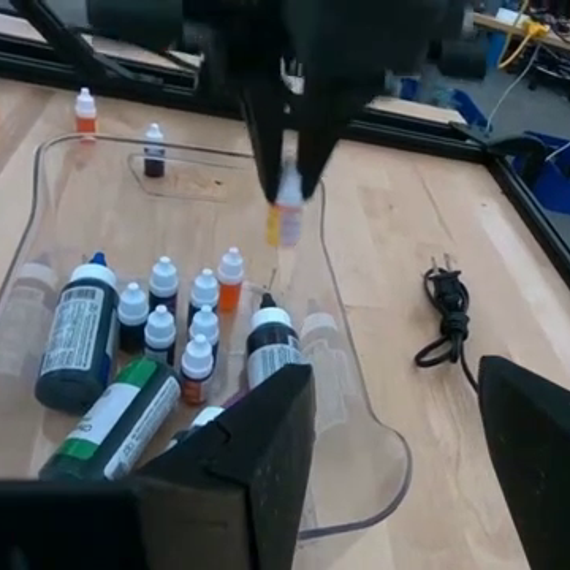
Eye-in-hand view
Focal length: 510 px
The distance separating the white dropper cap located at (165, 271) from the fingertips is 24.7 cm.
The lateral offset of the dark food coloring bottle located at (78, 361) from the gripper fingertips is 15.4 cm left.
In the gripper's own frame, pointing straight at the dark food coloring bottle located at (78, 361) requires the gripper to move down.
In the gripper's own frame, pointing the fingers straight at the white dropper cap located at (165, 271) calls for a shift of 12.5 cm left and 4.6 cm down.
